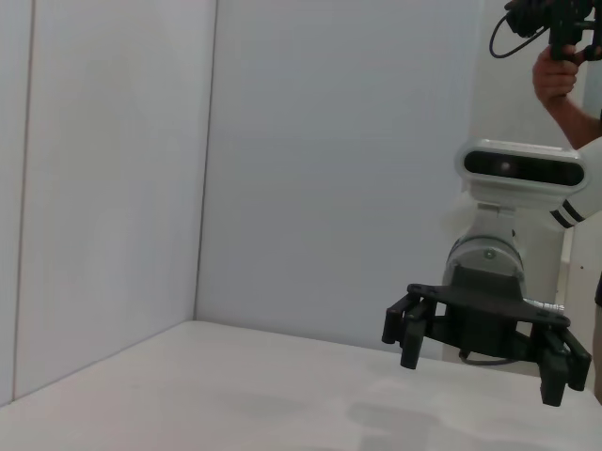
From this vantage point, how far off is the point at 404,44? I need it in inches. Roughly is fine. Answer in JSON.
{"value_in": 34}

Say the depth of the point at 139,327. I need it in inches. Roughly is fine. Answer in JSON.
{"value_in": 32}

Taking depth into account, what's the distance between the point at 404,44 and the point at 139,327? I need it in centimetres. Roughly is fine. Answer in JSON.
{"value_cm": 56}

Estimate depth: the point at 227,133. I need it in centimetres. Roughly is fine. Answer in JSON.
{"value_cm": 94}

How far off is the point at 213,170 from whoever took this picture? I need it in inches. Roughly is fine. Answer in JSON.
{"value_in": 38}

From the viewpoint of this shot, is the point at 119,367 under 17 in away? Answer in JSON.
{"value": false}

